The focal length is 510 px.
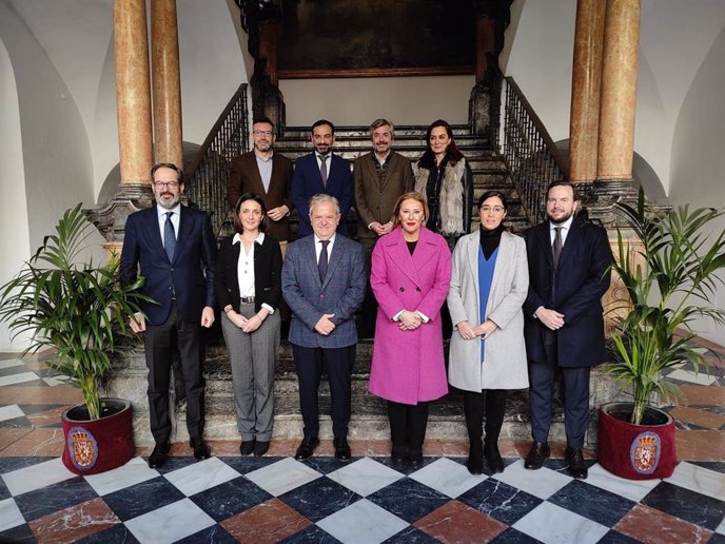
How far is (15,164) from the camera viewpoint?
5.77 metres

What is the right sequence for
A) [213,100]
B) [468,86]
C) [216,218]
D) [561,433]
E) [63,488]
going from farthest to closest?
1. [468,86]
2. [213,100]
3. [216,218]
4. [561,433]
5. [63,488]

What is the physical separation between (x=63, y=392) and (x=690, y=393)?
545 centimetres

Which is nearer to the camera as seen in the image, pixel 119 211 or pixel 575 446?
pixel 575 446

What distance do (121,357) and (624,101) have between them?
4.01 meters

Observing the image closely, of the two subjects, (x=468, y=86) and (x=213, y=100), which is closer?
(x=213, y=100)

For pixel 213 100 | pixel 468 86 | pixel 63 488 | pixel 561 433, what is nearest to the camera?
pixel 63 488

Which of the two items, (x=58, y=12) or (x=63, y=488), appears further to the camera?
(x=58, y=12)

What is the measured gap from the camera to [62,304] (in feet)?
8.98

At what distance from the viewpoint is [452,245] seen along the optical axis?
143 inches

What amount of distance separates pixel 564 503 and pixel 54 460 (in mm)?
2971

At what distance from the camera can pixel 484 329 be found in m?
2.78

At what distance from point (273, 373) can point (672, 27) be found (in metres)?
6.54

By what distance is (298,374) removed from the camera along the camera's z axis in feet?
10.2

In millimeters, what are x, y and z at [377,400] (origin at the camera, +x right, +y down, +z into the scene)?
(106, 885, 3537)

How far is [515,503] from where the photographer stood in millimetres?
2584

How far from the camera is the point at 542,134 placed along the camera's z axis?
5.25 metres

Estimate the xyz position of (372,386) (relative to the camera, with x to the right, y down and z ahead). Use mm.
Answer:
(58, 658, 2945)

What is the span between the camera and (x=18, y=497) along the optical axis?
270cm

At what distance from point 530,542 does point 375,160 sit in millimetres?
2536

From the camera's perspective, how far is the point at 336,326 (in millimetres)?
2990

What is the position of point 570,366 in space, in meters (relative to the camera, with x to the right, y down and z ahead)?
(1.15, 0.52, 2.82)

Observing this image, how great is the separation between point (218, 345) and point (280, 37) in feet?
22.6
